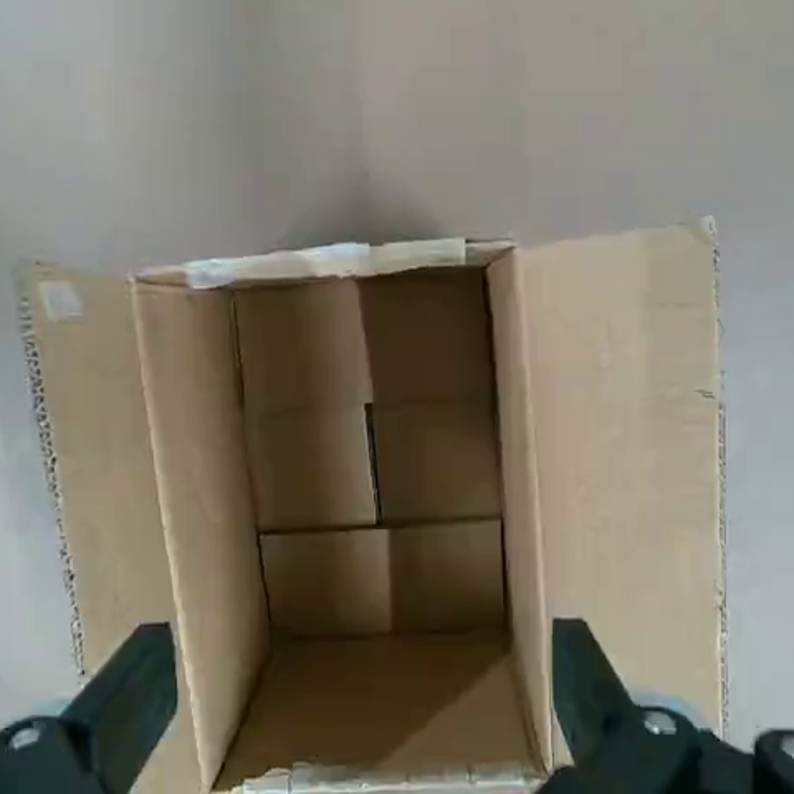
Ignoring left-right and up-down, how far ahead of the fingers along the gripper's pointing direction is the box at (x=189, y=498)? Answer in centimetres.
Approximately 27.3 cm
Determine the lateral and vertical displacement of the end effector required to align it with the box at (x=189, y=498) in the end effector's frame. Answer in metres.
Left: 0.138 m, down: 0.044 m
